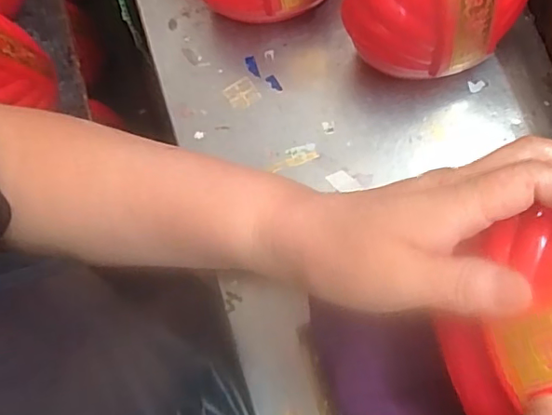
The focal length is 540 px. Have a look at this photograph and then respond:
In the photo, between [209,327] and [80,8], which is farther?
[80,8]

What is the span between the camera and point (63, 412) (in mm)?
225

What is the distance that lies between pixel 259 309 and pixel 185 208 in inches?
7.31

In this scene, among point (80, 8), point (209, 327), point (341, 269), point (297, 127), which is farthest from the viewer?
point (80, 8)

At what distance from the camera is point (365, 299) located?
23.2 centimetres

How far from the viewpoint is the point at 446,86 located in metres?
0.390

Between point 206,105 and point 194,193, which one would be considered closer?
point 194,193

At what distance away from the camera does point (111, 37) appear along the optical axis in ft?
2.684

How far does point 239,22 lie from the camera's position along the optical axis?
1.399 ft

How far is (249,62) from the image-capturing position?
418mm

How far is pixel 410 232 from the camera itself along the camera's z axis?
22.1 cm

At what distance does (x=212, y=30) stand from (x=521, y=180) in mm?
296

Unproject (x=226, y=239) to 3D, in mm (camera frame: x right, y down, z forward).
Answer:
(-22, 15, 271)

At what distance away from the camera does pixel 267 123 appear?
40.2cm

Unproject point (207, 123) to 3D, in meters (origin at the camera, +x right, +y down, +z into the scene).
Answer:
(-0.048, -0.063, 0.409)

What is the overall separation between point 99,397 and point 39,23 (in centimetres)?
53.1

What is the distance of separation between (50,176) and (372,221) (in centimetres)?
17.8

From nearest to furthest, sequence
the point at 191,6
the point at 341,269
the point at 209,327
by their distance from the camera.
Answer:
the point at 341,269
the point at 209,327
the point at 191,6

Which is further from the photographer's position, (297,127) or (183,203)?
(297,127)

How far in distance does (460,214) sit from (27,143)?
0.787ft

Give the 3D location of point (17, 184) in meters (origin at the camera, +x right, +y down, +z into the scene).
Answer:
(-0.133, -0.013, 0.313)

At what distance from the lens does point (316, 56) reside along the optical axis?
1.353 feet

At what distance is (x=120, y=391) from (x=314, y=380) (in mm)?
119
